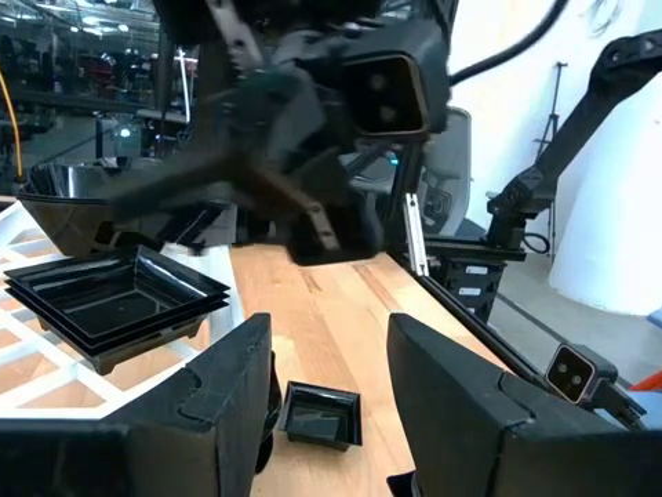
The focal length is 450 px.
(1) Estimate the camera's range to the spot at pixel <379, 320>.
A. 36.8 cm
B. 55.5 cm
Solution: B.
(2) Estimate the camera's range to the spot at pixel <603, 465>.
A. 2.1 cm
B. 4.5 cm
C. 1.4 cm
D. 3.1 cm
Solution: B.
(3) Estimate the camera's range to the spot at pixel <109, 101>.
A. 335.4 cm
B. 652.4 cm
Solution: A.
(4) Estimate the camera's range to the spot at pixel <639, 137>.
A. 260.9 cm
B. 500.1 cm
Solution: A.
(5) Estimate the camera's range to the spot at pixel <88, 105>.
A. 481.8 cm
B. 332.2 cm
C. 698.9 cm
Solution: B.
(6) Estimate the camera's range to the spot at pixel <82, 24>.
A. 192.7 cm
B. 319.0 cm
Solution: B.
